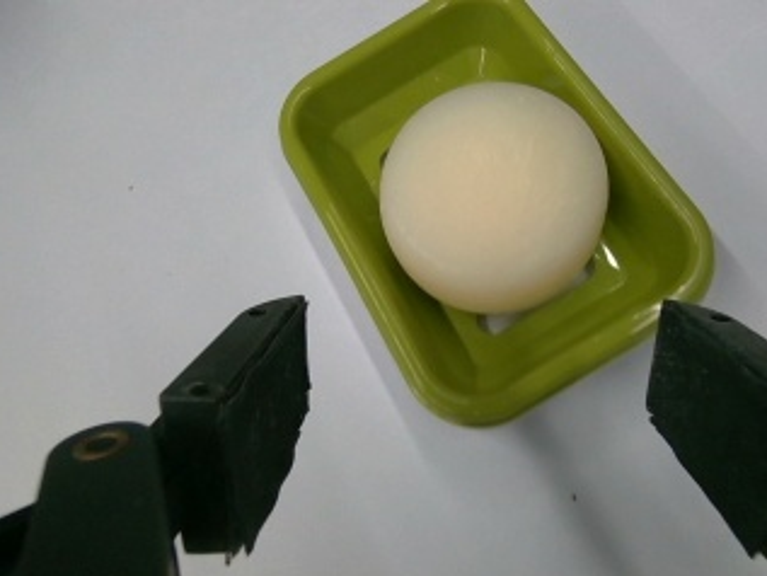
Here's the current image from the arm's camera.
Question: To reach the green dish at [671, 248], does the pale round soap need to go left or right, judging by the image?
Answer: right

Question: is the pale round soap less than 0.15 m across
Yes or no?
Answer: Yes.

